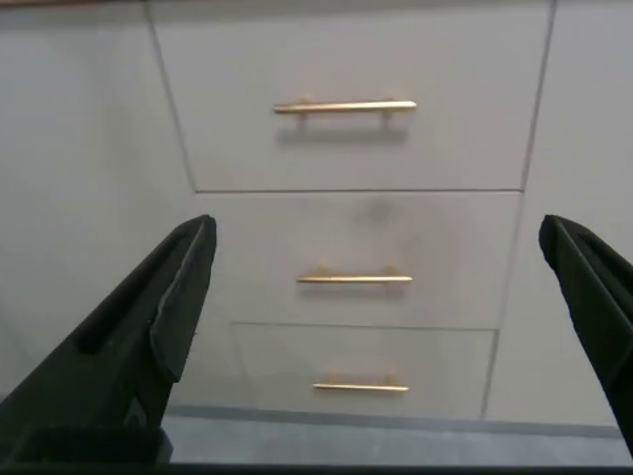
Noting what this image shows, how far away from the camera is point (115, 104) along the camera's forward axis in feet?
1.534

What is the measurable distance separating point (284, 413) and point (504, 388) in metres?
0.395

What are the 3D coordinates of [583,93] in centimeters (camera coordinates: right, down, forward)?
(25.1, -13.6, 38.5)

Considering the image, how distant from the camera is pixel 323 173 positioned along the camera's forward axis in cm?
47.2

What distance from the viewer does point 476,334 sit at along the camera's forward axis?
56.1 centimetres

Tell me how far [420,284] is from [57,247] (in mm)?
476

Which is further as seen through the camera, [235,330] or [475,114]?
[235,330]

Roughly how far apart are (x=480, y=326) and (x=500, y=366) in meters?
0.084

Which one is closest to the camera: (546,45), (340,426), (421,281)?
(546,45)

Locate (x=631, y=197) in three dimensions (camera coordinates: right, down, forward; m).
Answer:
(0.334, -0.043, 0.430)

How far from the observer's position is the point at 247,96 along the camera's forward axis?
441 mm

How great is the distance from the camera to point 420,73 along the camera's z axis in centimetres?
40.0

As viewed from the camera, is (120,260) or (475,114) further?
(120,260)

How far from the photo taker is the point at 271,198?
49.9 cm

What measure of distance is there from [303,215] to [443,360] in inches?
11.57

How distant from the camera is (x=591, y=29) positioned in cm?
35.6

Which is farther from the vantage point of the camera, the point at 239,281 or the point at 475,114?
the point at 239,281

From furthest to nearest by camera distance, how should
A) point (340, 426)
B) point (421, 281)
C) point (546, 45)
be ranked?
point (340, 426) → point (421, 281) → point (546, 45)

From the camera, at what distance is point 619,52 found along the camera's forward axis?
14.25 inches

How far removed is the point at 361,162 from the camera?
458 millimetres

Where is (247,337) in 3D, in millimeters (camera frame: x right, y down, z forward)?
(-98, 144, 628)

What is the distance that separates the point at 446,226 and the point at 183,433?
63.6 centimetres

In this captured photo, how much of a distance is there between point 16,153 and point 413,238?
47.0 cm
